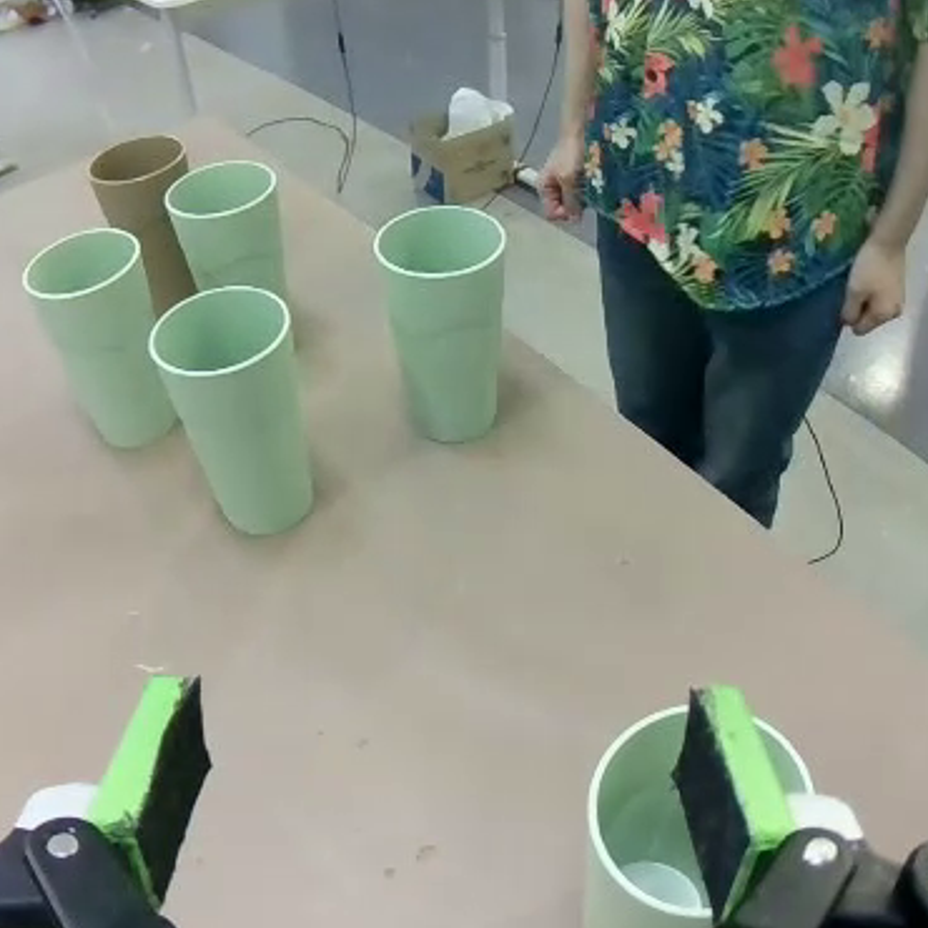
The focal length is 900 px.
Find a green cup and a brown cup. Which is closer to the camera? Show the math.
Green cup: pixel (460, 279), depth ≈ 56.2 cm
Brown cup: pixel (129, 179), depth ≈ 78.4 cm
Depths: 56.2 < 78.4
Closer to the camera: green cup
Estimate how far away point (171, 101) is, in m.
3.537
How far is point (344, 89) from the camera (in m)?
3.435
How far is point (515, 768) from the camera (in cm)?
48.3
